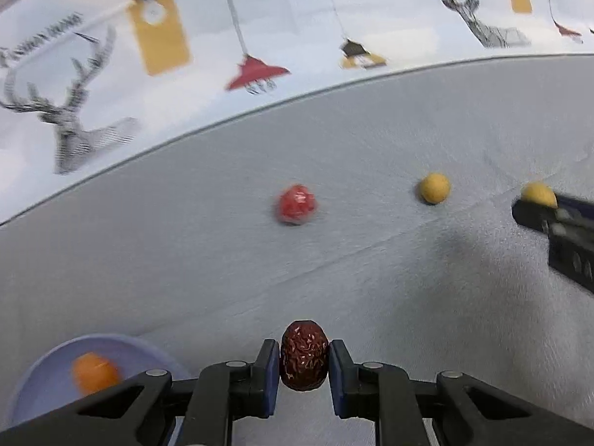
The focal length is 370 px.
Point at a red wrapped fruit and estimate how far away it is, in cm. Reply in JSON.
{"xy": [296, 205], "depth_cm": 28.1}
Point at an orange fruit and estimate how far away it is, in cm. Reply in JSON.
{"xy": [93, 370], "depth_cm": 21.6}
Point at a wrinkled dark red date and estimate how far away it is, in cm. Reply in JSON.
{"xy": [304, 355], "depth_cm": 13.1}
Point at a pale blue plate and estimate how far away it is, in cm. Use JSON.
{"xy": [48, 373], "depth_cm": 22.3}
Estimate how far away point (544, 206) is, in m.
0.179
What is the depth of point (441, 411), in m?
0.086
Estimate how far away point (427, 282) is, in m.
0.263
